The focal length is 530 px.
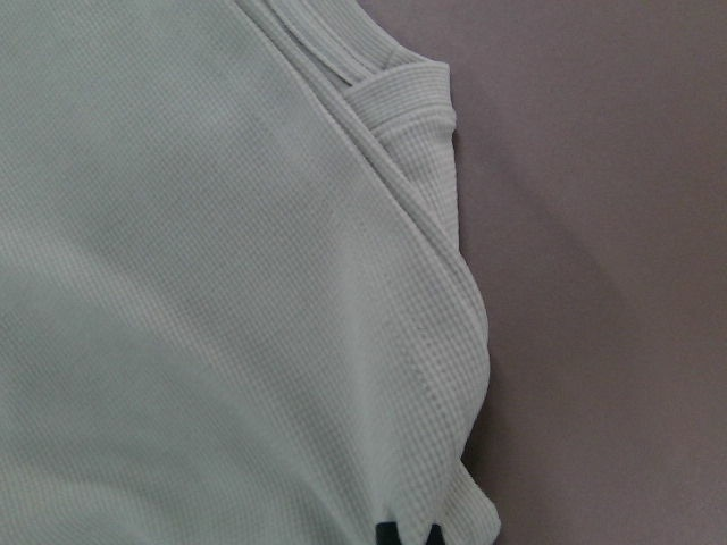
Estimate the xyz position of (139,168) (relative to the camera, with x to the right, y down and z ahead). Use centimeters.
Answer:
(-8.5, -3.9, 19.9)

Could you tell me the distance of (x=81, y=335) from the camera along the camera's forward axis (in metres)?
0.190

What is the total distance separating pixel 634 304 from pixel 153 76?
0.194m

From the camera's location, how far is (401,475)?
144mm

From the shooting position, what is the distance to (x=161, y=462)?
186mm

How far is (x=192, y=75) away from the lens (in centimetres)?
20.0

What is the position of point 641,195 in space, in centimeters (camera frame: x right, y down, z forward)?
(9.4, -2.6, 17.9)

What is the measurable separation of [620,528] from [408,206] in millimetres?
130

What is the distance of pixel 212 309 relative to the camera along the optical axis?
0.607ft

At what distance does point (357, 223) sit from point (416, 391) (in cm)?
5.8

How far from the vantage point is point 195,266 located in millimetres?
189

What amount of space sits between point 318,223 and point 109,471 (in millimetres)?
117

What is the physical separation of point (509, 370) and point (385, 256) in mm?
62

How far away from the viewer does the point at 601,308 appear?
180 millimetres

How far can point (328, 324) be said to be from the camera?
17.4 centimetres

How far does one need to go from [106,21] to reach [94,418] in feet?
0.501

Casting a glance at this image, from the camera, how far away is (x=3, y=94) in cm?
21.1

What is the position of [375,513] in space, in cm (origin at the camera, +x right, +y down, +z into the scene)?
(0.3, 7.0, 15.1)
